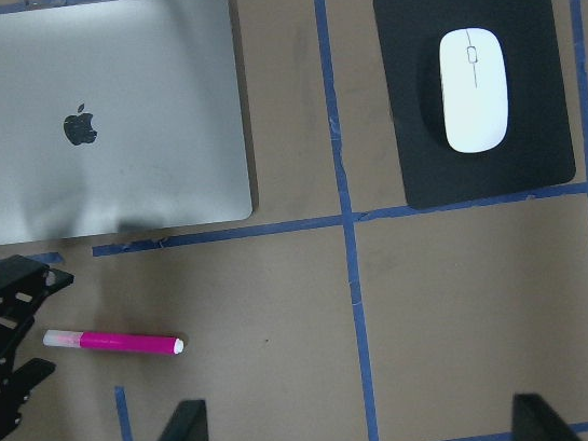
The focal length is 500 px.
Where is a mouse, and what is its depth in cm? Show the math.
Position in the image: (472, 59)
Edges: (469, 28), (479, 152)
Span in the image = sqrt((479 - 469)^2 + (152 - 28)^2) = 124 px
Actual span: about 11.3 cm
Depth = focal length * actual span / span in the image = 500 * 11.3 / 124 = 45.6 cm
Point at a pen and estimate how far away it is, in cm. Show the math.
Position in the image: (54, 338)
Edges: (43, 337), (182, 346)
Span in the image = sqrt((182 - 43)^2 + (346 - 337)^2) = 139 px
Actual span: about 13.7 cm
Depth = focal length * actual span / span in the image = 500 * 13.7 / 139 = 49.3 cm
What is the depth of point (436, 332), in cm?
49.5
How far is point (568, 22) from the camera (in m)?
0.470
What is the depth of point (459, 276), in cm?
49.0
